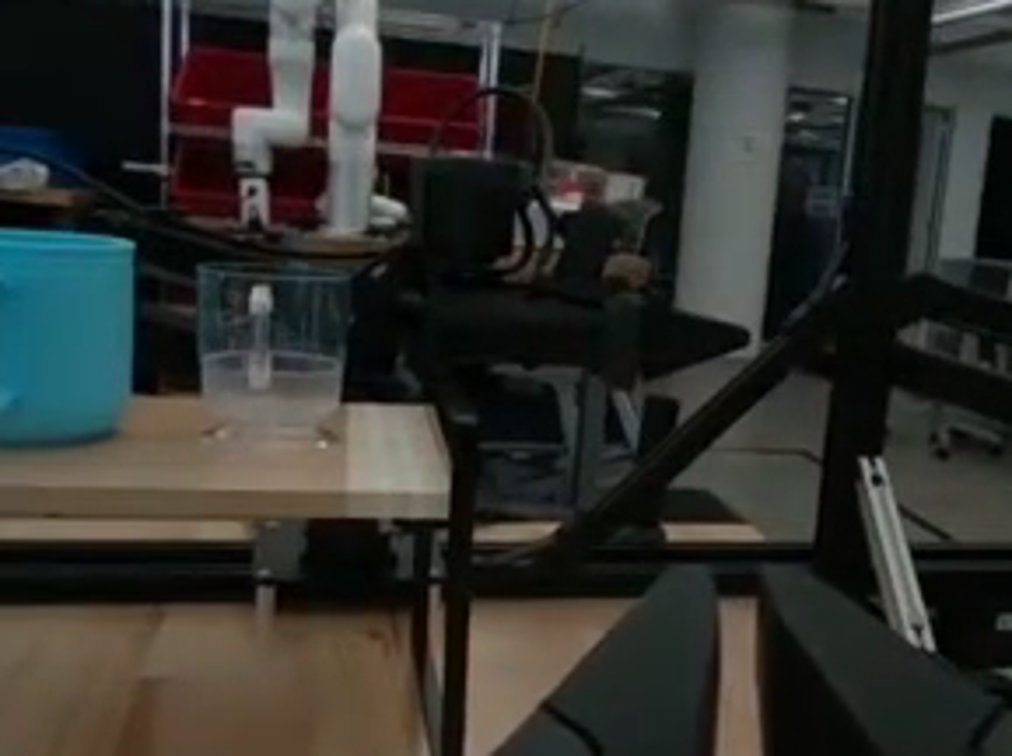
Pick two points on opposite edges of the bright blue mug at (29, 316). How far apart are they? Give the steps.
Actual size ≈ 9.2 cm
Endpoints: (29, 232), (29, 442)
Size in pixels = 442 − 232 = 210 px
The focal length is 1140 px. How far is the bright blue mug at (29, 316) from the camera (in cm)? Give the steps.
Depth = focal length × actual size ÷ size in pixels = 1140 × 9.2 ÷ 210 = 49.9 cm
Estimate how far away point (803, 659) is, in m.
0.086
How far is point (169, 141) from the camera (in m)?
3.802
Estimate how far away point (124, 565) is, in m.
0.762
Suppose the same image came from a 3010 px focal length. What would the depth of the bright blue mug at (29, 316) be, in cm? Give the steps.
Depth = focal length × actual size ÷ size in pixels = 3010 × 9.2 ÷ 210 = 131.9 cm
